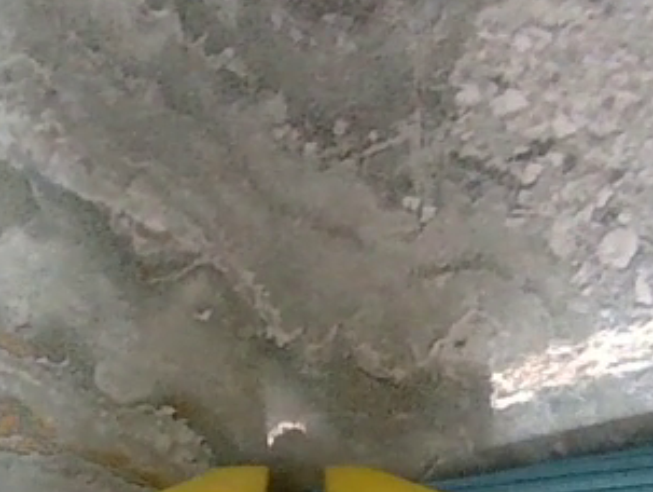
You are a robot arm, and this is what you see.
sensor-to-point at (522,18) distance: 7.4cm
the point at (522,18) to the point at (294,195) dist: 2.6cm
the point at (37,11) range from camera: 7.1cm
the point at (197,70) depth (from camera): 7.4cm
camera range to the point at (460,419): 9.1cm
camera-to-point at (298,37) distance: 7.3cm
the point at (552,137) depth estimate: 7.9cm
